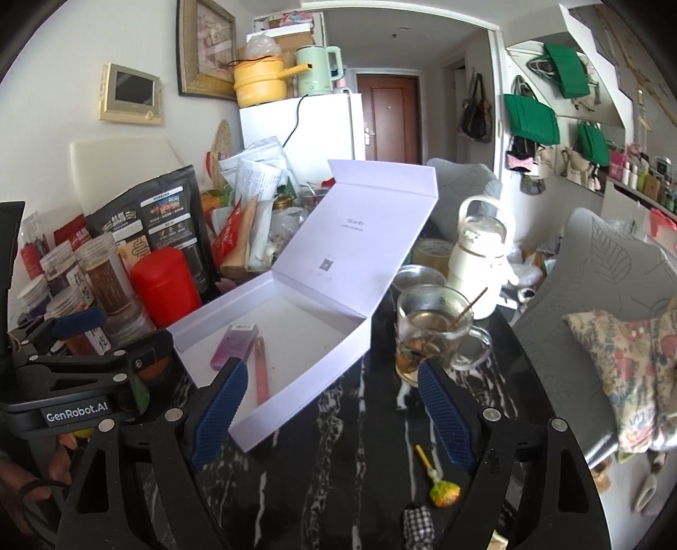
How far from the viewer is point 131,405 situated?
79mm

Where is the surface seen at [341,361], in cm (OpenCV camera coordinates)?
(1.1, 9.1, 32.1)

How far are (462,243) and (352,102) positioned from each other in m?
0.855

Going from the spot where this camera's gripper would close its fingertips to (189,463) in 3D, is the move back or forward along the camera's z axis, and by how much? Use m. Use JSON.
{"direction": "back", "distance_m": 0.072}

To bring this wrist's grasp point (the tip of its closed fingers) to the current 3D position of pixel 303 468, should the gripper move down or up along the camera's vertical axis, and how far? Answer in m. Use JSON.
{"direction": "down", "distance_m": 0.155}

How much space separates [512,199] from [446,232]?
1.476 meters

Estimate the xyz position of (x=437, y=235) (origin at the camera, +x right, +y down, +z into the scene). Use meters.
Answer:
(0.309, -0.157, 0.712)

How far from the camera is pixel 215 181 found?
2.053ft

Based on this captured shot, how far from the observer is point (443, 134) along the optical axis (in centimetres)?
259.4

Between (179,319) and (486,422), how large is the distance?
0.422 meters

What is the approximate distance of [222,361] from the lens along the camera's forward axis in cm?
33.8

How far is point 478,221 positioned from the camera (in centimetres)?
34.3

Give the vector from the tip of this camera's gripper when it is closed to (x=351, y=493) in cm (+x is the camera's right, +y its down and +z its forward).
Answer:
(1.8, 16.9, 7.3)

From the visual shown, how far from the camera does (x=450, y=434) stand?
7.6cm

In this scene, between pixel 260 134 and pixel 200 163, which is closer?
pixel 200 163

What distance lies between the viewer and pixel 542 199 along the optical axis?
1.524 m

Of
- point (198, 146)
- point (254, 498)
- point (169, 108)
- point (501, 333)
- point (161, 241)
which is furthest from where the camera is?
point (198, 146)

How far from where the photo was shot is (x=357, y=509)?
0.187 m

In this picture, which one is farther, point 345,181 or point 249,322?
point 345,181

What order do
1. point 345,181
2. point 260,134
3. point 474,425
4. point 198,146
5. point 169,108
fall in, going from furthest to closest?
point 260,134 → point 198,146 → point 169,108 → point 345,181 → point 474,425

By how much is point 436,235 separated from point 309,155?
615 millimetres

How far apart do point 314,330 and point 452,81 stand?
332.7 centimetres

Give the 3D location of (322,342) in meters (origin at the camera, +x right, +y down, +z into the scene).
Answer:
(-0.015, 0.080, 0.387)

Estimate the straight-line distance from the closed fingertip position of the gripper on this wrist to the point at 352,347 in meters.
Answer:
0.208

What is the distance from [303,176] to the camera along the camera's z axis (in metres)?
1.018

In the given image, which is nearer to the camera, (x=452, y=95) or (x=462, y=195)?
(x=462, y=195)

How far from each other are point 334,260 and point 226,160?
0.482m
